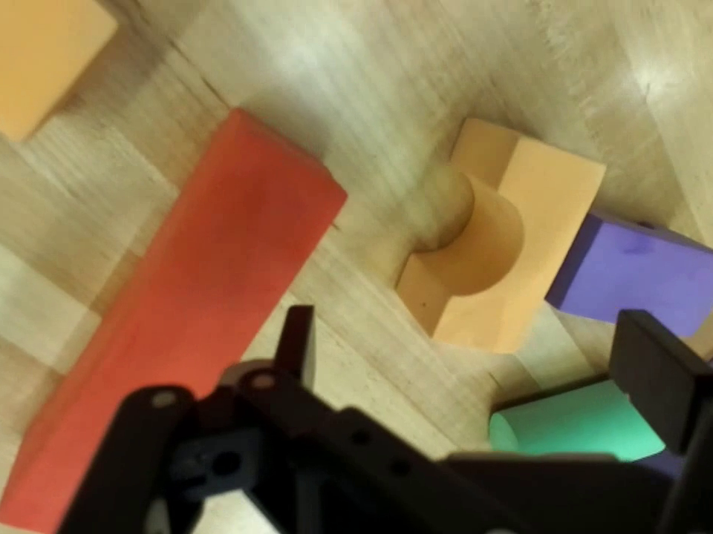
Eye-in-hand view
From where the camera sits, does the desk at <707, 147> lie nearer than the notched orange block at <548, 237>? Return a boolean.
false
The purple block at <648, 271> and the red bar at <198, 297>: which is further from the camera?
the purple block
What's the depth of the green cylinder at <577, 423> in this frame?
9.7 in
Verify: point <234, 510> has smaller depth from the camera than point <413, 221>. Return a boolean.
false
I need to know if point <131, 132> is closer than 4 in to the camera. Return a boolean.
false
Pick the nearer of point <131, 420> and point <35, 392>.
point <131, 420>
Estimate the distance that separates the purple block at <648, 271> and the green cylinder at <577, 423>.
3.2 in
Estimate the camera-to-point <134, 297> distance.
6.5 in
